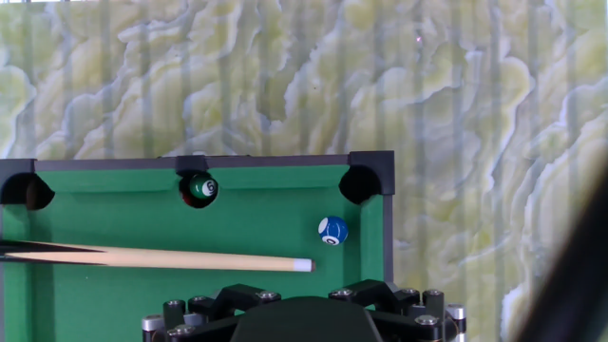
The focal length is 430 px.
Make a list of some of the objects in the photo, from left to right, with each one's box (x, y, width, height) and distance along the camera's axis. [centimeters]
1. wooden cue stick: [0, 240, 315, 32]; 35.6 cm
2. green billiard ball: [189, 175, 29, 25]; 39.3 cm
3. blue striped billiard ball: [318, 217, 31, 28]; 36.9 cm

